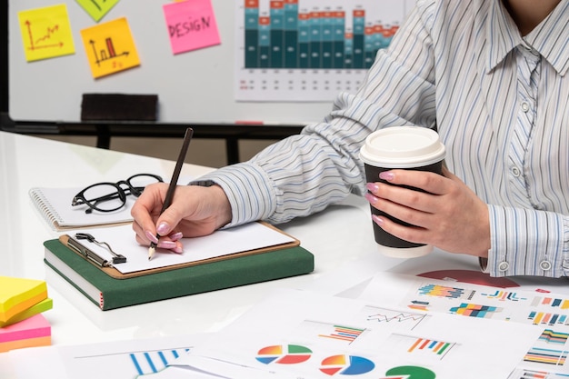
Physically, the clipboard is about 0.8 ft in length.
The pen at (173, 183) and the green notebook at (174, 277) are 0.5 ft apart.
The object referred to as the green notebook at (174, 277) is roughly 0.9 ft long.
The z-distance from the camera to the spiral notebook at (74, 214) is 4.7 ft.
